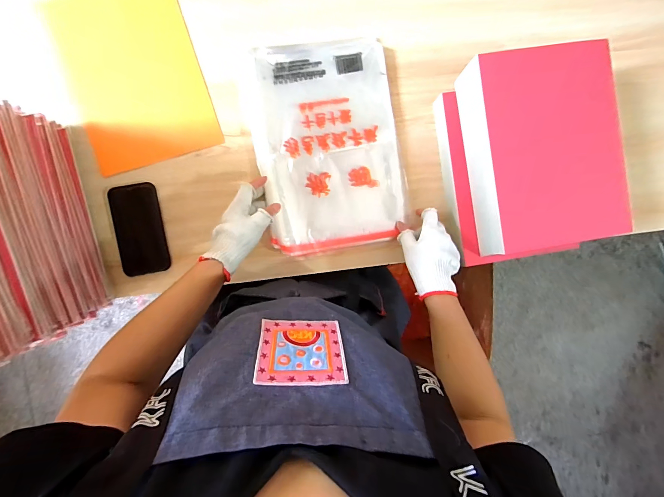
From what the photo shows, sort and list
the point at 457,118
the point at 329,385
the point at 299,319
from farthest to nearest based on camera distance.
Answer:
the point at 457,118, the point at 299,319, the point at 329,385

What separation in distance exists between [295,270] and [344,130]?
0.258m

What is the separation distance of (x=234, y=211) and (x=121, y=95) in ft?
0.969

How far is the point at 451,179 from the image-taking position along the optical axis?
526 millimetres

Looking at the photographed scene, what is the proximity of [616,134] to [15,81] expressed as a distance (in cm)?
100.4

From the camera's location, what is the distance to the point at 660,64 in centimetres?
61.3

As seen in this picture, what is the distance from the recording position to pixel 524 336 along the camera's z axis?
1.471 m

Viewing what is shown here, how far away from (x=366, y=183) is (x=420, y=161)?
0.107 meters

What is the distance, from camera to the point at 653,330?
5.255 ft

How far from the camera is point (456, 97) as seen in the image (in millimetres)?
518

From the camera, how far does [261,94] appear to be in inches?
20.67

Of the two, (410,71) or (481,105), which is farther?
(410,71)

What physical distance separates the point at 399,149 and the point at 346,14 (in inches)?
10.94

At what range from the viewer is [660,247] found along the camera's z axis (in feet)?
5.189

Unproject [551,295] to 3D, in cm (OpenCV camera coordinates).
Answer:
(104.3, 22.5, 147.3)

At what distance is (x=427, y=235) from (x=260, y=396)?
354mm

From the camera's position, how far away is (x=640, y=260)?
1557 mm

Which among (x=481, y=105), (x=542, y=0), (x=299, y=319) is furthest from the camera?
(x=542, y=0)

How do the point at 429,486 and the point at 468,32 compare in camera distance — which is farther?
the point at 468,32

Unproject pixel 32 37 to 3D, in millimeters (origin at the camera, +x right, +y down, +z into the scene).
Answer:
(-530, -374, 550)

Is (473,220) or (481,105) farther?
(473,220)

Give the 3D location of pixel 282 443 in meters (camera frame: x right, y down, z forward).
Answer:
(-0.033, 0.132, 0.210)

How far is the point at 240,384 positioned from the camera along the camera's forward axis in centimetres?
25.6
